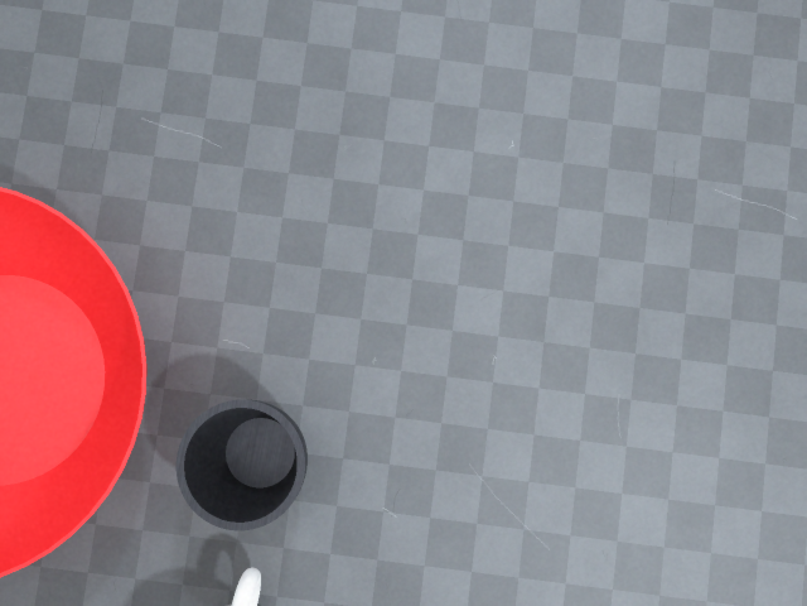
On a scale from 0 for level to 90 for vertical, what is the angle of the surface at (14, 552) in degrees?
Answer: 60°
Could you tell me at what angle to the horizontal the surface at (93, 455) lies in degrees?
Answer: 46°
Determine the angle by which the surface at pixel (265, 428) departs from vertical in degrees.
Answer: 90°
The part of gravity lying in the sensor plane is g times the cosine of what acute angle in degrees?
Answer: 85°
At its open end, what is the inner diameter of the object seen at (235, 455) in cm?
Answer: 6.3 centimetres
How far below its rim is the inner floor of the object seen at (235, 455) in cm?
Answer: 5.9 centimetres
